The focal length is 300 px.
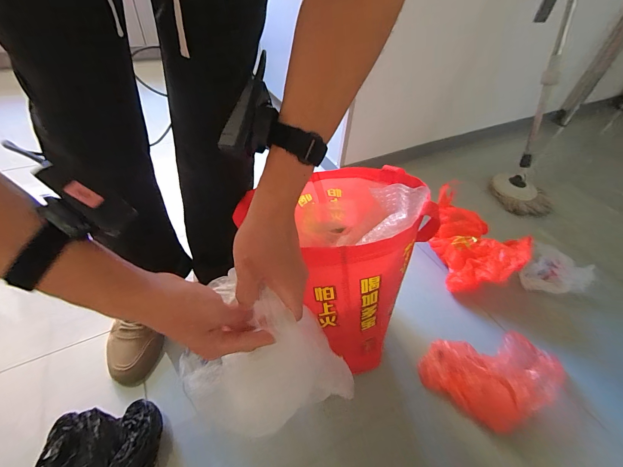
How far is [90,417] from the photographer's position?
20.32 inches

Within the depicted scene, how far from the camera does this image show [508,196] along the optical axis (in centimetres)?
115.0

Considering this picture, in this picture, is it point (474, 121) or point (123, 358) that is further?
point (474, 121)

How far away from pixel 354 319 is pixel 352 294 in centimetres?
7.0

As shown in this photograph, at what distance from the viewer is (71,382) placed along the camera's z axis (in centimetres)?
67.1

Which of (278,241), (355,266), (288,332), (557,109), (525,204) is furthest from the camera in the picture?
(557,109)

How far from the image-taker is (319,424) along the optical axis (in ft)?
1.975

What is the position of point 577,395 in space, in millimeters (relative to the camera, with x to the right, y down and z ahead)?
(611, 372, 681)

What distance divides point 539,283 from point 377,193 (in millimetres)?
725

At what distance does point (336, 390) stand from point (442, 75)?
42.58 inches

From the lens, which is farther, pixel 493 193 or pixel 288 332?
pixel 493 193

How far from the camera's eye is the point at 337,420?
2.021ft

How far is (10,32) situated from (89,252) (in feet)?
0.854

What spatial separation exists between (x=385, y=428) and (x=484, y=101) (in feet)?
3.264

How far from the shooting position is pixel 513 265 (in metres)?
0.724

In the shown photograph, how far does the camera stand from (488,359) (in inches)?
26.80

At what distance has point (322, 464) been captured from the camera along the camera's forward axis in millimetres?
554

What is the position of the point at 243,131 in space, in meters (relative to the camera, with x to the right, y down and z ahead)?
(-0.062, -0.092, 0.268)

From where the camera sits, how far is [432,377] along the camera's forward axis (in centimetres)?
65.4

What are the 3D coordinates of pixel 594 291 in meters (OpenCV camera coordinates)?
(0.917, 0.187, 0.961)

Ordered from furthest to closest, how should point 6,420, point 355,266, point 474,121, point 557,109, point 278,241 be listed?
point 557,109
point 474,121
point 6,420
point 355,266
point 278,241

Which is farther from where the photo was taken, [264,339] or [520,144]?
[520,144]

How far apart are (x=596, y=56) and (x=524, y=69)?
0.696 meters
